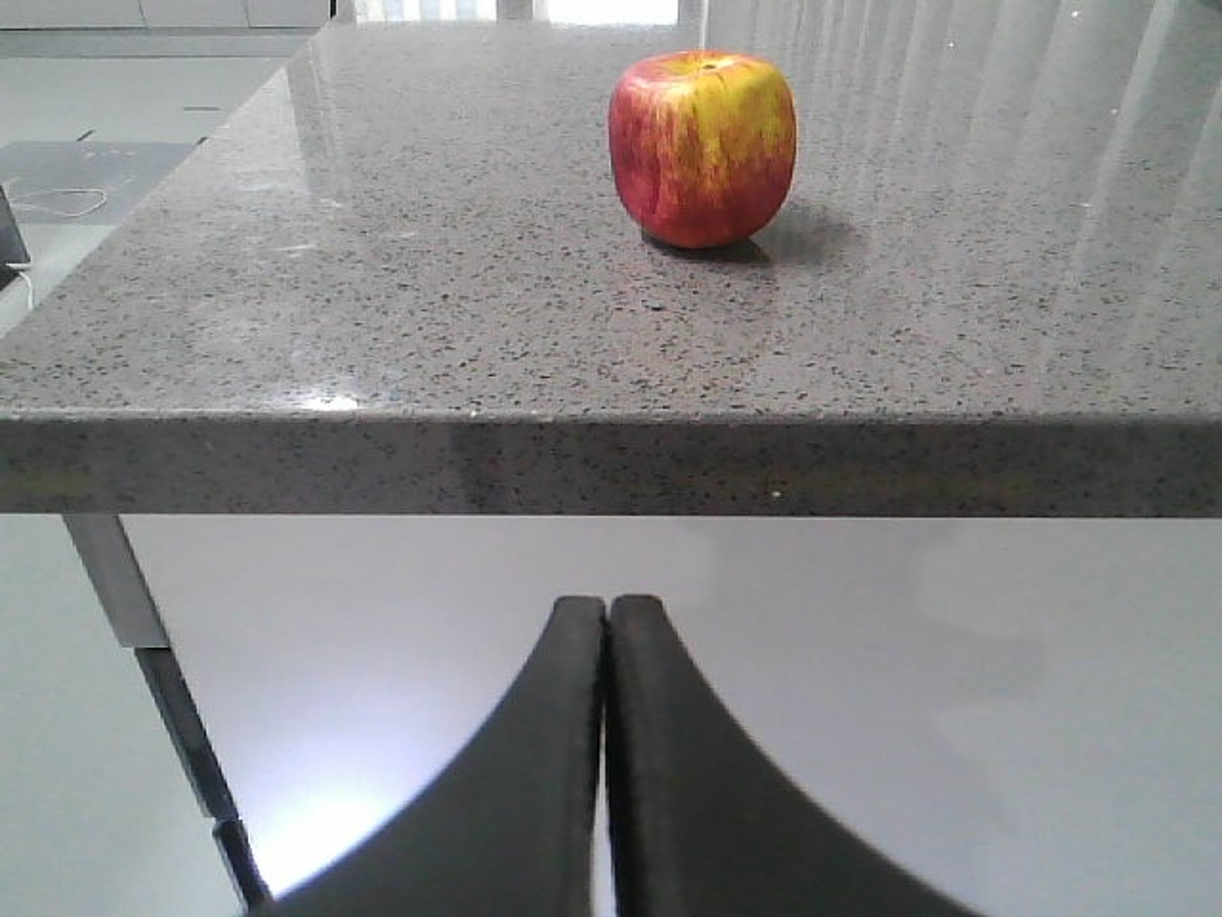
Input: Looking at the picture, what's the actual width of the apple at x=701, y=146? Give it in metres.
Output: 0.070 metres.
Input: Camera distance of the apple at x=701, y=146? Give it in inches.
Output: 13.3 inches.
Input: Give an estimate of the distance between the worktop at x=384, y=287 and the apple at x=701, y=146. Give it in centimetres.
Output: 12.6 centimetres.
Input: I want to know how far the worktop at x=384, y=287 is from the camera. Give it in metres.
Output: 0.348 metres.
